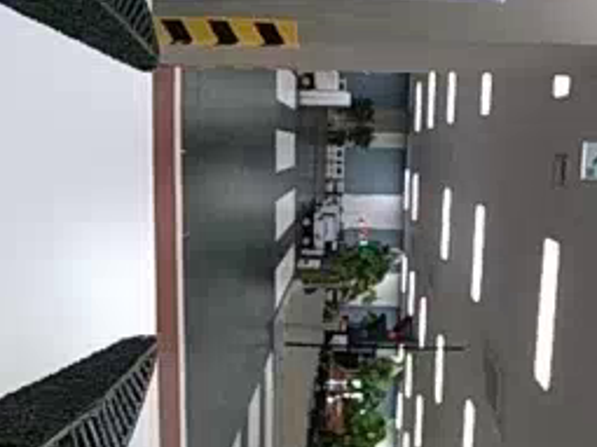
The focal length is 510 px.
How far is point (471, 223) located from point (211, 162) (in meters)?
4.348

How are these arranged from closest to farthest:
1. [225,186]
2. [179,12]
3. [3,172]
[3,172] < [179,12] < [225,186]

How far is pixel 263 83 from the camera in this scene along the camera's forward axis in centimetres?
592.4

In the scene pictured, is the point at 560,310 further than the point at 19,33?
Yes

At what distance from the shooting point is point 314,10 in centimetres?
201.0

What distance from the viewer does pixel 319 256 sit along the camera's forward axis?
987.4 cm

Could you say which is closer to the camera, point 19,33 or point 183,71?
point 19,33

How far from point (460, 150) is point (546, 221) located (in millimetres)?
3825

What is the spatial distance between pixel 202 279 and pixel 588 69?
286.9 centimetres

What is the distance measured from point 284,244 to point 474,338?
3.054 metres

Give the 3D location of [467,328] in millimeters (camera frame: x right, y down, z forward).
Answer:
(2432, 1519, 7125)

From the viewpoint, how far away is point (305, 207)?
10.162 metres

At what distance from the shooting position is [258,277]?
19.272 ft

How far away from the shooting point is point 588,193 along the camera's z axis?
3359 mm

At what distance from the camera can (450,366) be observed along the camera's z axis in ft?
26.618

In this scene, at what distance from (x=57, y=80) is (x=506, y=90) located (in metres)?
5.693

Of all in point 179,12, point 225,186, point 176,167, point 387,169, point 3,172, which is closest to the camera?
point 3,172

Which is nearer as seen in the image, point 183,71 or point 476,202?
point 183,71

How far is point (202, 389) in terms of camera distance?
154.12 inches

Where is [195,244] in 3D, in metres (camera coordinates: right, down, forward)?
(-0.712, 0.144, 3.710)

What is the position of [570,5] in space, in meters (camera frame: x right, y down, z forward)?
(1.089, -0.877, 1.874)

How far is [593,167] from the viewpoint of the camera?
112.00 inches

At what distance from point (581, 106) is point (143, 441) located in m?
3.796
